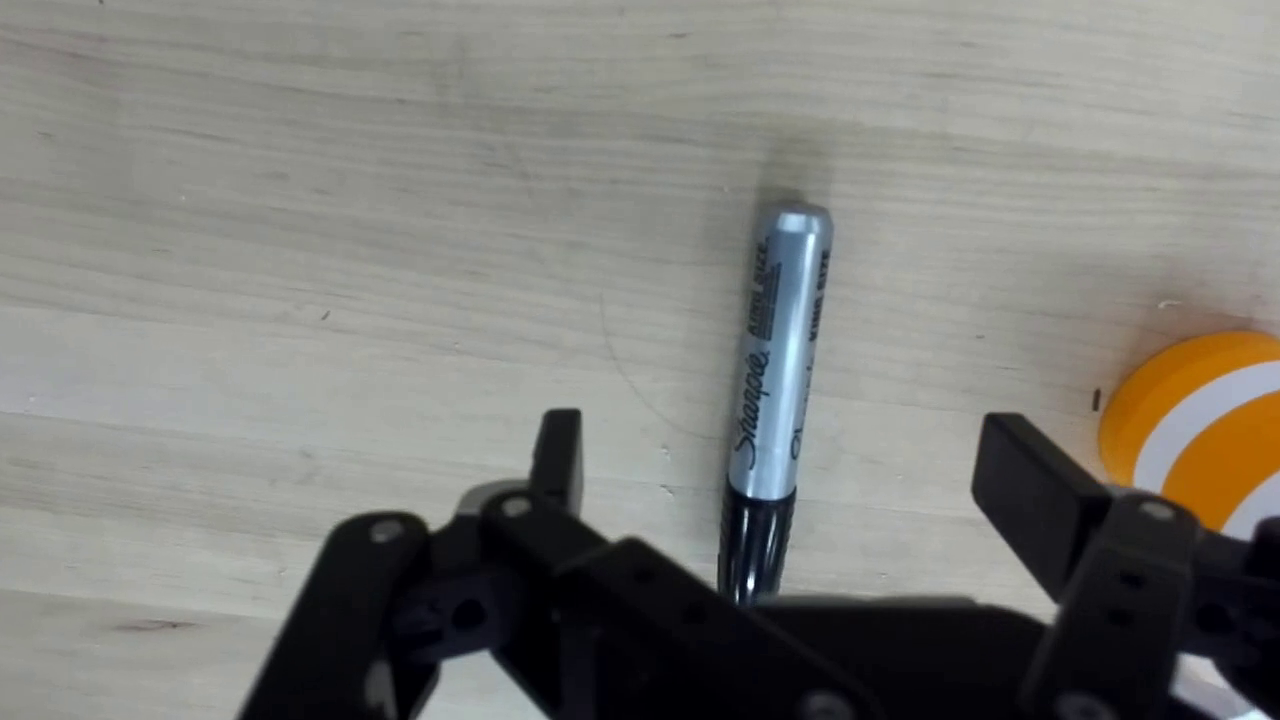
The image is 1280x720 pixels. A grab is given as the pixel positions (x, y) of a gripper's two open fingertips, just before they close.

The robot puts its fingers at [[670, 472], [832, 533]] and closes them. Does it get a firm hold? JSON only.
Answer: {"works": true}

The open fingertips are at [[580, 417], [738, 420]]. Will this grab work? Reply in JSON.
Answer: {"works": false, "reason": "finger_hits_object"}

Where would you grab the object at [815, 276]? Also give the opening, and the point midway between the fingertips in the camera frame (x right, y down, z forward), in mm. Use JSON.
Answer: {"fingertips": [[698, 396], [832, 405]], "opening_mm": 43, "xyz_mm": [39, 12, 236]}

